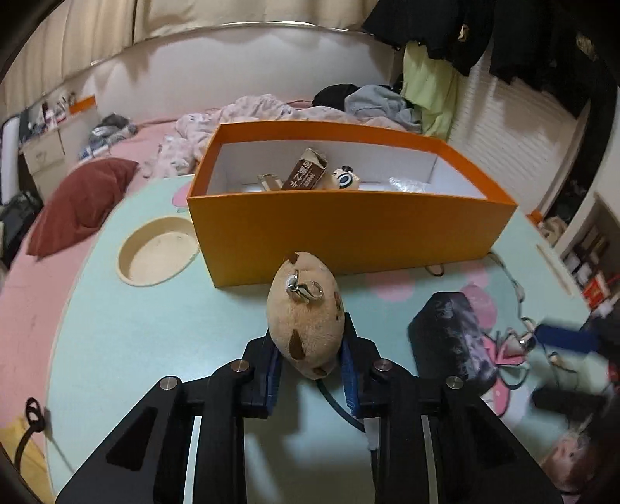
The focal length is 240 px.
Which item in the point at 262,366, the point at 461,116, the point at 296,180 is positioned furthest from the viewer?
the point at 461,116

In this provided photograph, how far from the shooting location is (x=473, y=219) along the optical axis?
13.8cm

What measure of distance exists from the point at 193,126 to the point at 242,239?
0.88m

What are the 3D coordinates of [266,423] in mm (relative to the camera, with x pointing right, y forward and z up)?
(-20, 93, -78)

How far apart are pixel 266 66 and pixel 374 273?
1.39 metres

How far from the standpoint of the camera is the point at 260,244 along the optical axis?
0.12 metres

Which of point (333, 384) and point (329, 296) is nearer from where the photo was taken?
point (329, 296)

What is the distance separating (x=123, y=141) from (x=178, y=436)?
1.48 meters

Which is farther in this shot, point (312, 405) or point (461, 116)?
point (461, 116)

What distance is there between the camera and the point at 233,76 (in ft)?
3.26

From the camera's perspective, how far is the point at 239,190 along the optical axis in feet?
0.71

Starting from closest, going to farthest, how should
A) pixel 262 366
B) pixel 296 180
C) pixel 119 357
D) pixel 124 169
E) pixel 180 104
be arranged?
pixel 262 366 < pixel 119 357 < pixel 296 180 < pixel 124 169 < pixel 180 104

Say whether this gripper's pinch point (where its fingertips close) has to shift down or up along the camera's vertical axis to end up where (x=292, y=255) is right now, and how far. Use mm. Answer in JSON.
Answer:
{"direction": "up", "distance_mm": 36}

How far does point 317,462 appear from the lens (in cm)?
8.0

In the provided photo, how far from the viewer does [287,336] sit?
0.08 meters

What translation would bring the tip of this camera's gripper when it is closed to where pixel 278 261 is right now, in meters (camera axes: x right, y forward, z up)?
(-0.017, 0.006, 0.034)

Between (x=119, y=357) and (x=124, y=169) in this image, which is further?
(x=124, y=169)

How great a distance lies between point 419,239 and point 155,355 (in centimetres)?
17.7

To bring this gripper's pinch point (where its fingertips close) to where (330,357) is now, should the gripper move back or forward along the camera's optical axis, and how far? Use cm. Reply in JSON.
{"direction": "back", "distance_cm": 4.6}

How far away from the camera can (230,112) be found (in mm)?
836

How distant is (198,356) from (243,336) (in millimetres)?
28

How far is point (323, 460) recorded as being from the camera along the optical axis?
0.08m

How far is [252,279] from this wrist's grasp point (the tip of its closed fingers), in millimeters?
43

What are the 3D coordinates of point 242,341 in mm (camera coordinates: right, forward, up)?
(-36, 122, -45)

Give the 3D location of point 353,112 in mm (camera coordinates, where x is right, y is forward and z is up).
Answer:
(238, 1069, 777)

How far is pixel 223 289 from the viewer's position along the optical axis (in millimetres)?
144

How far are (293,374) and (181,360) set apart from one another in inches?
2.42
